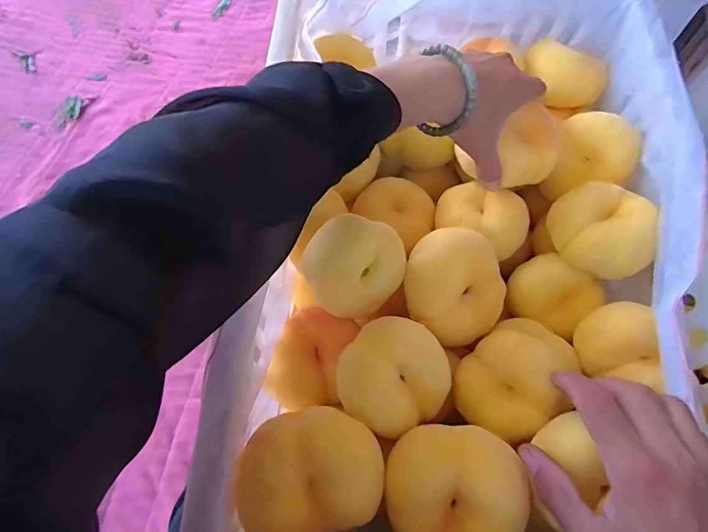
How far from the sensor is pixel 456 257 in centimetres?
33.3

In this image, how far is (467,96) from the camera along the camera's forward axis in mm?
299

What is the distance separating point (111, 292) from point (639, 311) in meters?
0.337

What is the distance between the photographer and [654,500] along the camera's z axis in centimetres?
21.2

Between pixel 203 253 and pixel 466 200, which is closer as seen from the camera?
pixel 203 253

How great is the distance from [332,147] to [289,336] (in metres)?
0.152

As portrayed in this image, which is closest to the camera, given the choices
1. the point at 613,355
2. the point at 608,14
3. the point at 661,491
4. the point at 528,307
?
the point at 661,491

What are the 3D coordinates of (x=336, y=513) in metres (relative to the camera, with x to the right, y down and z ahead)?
(-0.010, 0.143, 0.259)

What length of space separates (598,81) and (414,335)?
0.323 m

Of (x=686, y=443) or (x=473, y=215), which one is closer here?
(x=686, y=443)

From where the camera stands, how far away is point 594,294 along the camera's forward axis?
373mm

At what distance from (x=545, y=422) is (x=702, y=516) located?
0.092 metres

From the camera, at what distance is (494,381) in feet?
1.029

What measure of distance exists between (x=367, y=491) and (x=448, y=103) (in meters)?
0.248

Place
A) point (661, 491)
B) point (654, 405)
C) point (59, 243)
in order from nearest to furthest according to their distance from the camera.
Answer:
1. point (59, 243)
2. point (661, 491)
3. point (654, 405)

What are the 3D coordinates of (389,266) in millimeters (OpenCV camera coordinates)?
(27, 0, 337)

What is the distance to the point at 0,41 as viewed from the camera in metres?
1.180

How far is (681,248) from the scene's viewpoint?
1.043 feet

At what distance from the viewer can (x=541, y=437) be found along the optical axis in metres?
0.285

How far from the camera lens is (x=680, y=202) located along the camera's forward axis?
0.328 metres

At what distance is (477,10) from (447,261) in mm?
277

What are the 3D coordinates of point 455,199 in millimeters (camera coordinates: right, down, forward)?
(92, -60, 407)
